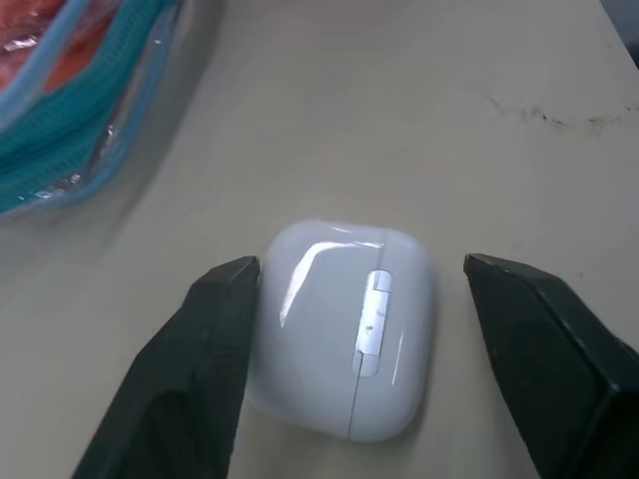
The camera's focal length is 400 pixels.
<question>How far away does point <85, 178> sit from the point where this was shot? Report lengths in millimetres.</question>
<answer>Close to 130 millimetres.</answer>
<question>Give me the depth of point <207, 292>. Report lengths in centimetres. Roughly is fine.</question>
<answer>I'd say 8 centimetres.</answer>
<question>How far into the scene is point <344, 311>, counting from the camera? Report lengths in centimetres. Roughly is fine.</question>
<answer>Looks like 9 centimetres.</answer>
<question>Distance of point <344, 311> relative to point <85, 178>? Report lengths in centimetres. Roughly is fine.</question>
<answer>Roughly 10 centimetres.</answer>
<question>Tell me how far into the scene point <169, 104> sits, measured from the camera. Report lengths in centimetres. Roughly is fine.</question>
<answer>I'd say 15 centimetres.</answer>
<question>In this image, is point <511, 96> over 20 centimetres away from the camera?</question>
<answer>Nope.</answer>
